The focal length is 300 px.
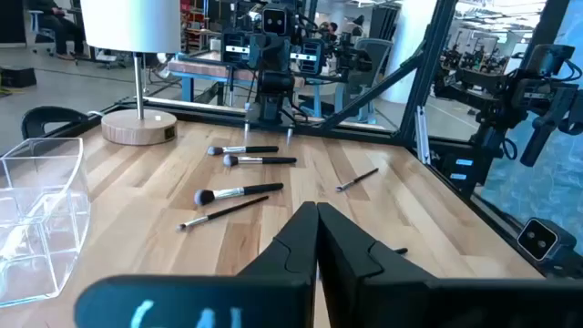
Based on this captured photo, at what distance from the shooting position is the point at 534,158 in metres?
0.70

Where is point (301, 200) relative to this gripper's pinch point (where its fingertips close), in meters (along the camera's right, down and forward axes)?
(0.003, 0.035, 0.358)

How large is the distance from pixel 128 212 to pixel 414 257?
37.4 cm

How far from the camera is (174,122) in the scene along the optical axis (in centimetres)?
61.7

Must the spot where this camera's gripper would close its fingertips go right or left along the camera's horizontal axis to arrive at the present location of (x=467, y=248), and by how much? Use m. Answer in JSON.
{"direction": "right", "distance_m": 0.234}

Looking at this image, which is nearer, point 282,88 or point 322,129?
point 282,88

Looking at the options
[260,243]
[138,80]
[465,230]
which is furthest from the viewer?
[138,80]

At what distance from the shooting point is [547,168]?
1.76m

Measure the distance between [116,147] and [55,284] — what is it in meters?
0.33

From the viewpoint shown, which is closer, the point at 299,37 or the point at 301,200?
the point at 301,200

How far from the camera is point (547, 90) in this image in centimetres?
63.1

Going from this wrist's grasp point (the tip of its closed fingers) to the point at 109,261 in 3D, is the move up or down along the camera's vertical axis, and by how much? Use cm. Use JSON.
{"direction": "down", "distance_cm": 7.9}

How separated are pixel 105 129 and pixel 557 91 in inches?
36.55

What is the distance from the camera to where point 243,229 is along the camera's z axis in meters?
0.38

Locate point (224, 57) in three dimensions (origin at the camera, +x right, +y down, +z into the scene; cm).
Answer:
(-13.4, -21.2, 57.2)

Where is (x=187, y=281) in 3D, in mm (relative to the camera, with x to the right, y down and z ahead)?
(-12, 13, 34)

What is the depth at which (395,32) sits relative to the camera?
12.144ft

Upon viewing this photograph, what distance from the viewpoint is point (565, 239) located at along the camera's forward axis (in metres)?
0.38

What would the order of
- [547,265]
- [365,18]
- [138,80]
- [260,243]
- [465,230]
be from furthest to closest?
[365,18]
[138,80]
[465,230]
[547,265]
[260,243]

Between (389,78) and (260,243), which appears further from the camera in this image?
(389,78)

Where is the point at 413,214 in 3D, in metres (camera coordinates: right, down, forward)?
(0.192, 0.077, 0.474)

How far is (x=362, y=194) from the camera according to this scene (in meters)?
0.51

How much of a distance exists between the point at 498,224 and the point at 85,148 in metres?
0.72

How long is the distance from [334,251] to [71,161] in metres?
0.54

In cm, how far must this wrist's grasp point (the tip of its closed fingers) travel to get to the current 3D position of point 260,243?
26.8

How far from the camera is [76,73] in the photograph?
4.31 m

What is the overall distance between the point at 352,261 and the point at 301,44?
1.939 feet
